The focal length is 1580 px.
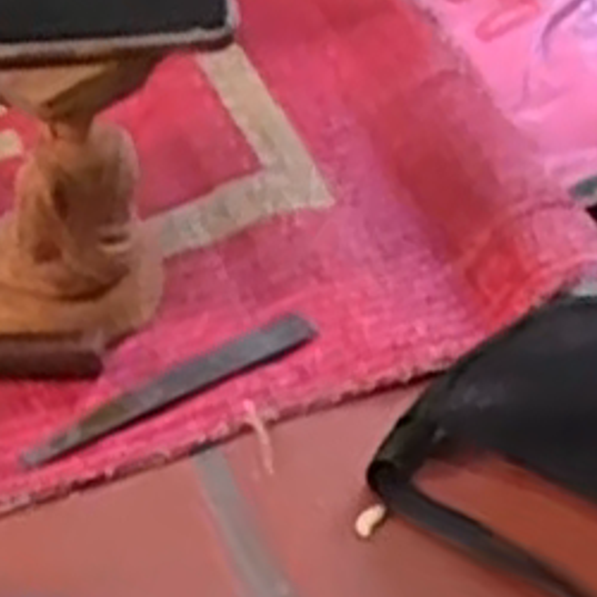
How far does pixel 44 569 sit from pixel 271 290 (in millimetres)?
215

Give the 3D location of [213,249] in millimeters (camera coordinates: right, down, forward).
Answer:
(-45, -26, 845)

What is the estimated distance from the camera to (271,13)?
0.981m

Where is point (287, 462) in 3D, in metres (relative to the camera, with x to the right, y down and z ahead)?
(-0.005, 0.078, 0.749)

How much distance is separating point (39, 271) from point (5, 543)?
0.466 feet

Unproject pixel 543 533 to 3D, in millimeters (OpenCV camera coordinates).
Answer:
(113, 108, 727)

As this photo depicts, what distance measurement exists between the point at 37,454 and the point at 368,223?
0.234 metres

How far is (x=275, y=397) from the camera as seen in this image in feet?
2.543

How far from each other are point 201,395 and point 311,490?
7.5 centimetres

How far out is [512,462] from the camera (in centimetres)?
74.2

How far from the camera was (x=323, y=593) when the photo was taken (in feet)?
2.310

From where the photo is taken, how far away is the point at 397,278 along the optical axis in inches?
33.27

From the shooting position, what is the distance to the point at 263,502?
2.402 feet

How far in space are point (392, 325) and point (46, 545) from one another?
0.223m

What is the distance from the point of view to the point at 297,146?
2.975 ft

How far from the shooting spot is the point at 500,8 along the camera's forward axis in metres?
0.991

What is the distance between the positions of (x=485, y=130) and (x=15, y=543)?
0.385m

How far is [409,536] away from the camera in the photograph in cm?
72.2
